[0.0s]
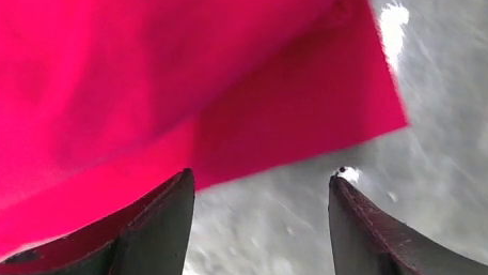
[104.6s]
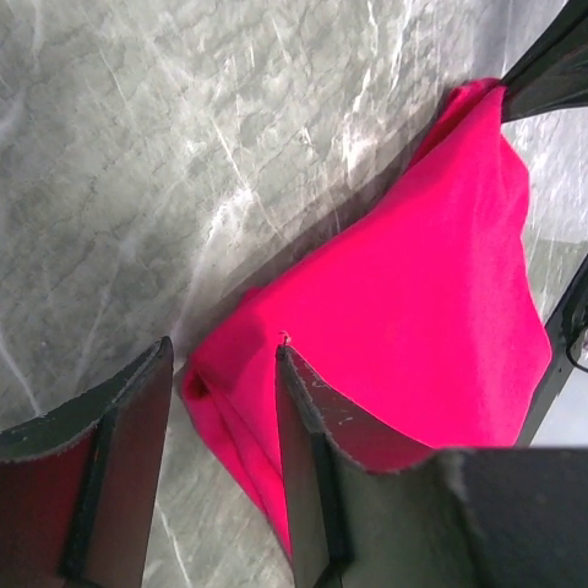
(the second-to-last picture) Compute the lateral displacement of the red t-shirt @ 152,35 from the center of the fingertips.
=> Roughly 3.6 cm to the left for the red t-shirt @ 152,35.
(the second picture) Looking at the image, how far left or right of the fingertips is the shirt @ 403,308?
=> About 7.5 cm to the right, I think.
